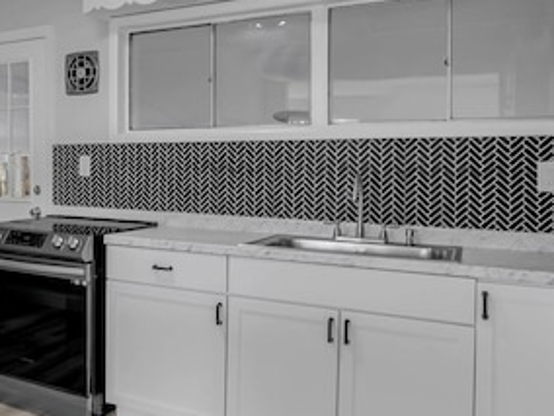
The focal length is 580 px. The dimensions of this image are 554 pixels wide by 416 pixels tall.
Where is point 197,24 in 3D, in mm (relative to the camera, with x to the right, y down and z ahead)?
(-438, -1011, 3137)

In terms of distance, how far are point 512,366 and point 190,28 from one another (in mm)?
2190

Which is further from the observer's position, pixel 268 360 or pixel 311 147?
pixel 311 147

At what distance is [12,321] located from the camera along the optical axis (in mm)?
2803

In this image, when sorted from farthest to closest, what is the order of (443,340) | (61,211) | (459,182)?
(61,211) → (459,182) → (443,340)

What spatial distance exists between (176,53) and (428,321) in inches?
75.9

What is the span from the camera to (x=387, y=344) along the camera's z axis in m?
2.32

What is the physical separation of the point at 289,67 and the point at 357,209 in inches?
32.2

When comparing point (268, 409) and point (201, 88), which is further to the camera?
point (201, 88)

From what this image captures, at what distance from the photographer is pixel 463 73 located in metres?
2.81

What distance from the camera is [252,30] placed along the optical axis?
3085 millimetres

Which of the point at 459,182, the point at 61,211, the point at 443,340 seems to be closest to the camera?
the point at 443,340

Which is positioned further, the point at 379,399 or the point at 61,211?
the point at 61,211

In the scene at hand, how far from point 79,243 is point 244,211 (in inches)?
34.8

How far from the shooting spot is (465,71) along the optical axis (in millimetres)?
2809

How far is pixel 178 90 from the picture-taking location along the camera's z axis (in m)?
3.26

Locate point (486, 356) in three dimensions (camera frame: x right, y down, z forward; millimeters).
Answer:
(675, 490, 2220)

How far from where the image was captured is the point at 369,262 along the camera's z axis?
2.31 m

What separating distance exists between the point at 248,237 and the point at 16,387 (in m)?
1.39

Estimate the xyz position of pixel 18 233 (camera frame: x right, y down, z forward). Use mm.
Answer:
(-1288, 133, 2742)

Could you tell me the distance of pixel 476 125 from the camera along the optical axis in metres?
2.75

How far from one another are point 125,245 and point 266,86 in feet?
3.65

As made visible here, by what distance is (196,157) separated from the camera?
314 centimetres
